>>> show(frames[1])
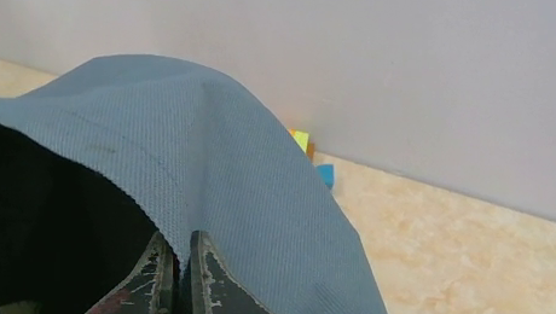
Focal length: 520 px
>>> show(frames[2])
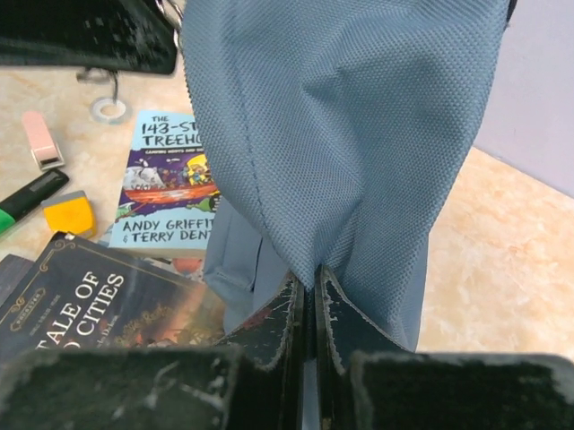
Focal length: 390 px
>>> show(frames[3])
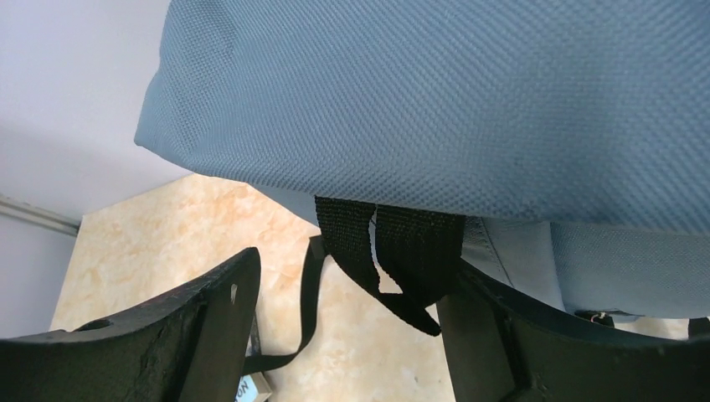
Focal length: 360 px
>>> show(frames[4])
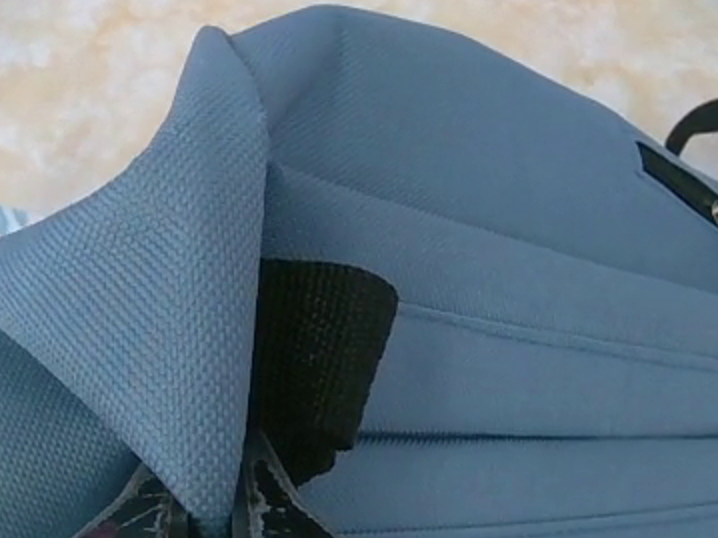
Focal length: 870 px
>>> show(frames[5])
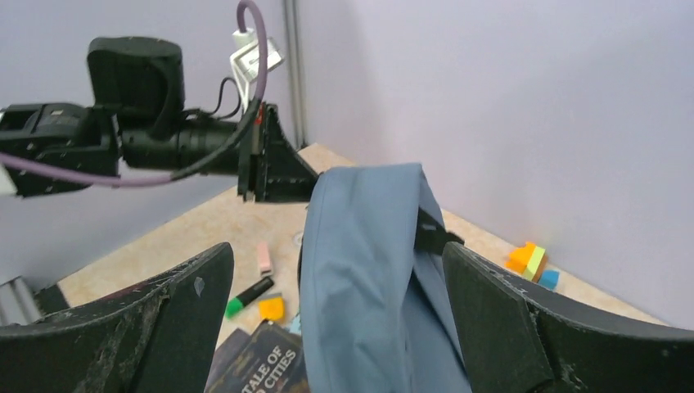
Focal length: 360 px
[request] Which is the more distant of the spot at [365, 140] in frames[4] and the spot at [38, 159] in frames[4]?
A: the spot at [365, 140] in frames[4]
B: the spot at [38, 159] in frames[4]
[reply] B
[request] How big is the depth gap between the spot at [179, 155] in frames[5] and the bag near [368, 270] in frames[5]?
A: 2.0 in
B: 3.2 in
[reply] A
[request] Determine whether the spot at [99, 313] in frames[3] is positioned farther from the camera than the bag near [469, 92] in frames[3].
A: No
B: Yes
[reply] B
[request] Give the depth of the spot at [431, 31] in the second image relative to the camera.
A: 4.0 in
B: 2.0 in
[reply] A
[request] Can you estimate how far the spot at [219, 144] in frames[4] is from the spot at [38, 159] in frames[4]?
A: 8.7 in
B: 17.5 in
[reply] B
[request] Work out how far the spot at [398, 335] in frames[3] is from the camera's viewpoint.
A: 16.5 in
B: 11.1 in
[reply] A
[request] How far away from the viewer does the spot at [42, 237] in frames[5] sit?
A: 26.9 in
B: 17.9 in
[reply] A
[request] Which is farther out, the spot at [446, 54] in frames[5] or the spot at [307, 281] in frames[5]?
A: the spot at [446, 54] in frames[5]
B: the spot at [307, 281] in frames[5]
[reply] A
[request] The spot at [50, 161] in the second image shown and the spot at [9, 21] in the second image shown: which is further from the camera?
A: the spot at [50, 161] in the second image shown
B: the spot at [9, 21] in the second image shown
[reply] A
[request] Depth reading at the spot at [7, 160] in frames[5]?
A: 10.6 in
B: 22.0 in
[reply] A
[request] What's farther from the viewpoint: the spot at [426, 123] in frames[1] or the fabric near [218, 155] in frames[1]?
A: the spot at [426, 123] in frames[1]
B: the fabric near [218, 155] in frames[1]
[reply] A
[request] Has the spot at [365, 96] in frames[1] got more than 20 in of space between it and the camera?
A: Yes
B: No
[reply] A
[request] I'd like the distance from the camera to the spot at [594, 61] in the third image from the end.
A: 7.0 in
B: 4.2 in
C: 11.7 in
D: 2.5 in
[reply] D
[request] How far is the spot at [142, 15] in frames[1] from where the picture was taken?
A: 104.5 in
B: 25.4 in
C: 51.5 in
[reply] B
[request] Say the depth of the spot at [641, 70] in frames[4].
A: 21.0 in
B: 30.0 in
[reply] A
